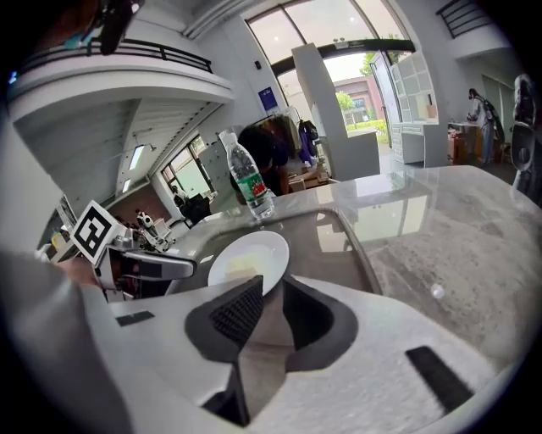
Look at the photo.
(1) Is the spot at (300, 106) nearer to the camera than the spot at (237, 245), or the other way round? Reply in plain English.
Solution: In this photo, of the spot at (237, 245) and the spot at (300, 106), the one closer to the camera is the spot at (237, 245).
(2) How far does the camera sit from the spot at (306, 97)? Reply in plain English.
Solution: The spot at (306, 97) has a depth from the camera of 1.62 meters.
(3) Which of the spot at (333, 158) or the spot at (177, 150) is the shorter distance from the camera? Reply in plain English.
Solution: Between the spot at (333, 158) and the spot at (177, 150), the one closer to the camera is the spot at (333, 158).
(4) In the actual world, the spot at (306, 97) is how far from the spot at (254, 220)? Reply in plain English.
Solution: Taking depth into account, the spot at (306, 97) and the spot at (254, 220) are 2.34 meters apart.
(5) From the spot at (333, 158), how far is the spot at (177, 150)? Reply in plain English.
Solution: The real-world distance between the spot at (333, 158) and the spot at (177, 150) is approximately 4.89 meters.
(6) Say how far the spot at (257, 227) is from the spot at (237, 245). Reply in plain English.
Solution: From the spot at (257, 227) to the spot at (237, 245) it is 0.08 meters.
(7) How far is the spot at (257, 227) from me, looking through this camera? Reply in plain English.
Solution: Along the camera's viewing axis, the spot at (257, 227) is 0.33 meters out.
